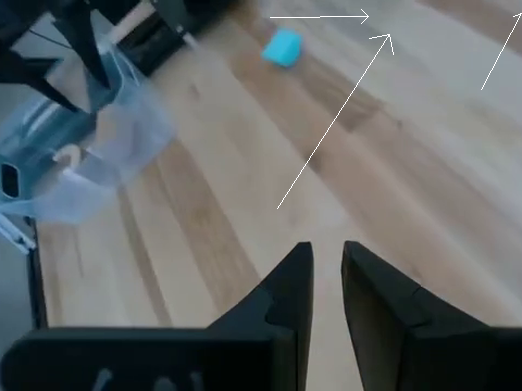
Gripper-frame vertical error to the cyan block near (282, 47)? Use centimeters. 7.5 centimeters up
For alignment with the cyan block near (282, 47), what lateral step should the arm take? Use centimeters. 2.4 centimeters left
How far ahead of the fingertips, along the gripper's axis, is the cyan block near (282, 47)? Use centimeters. About 28.6 centimeters
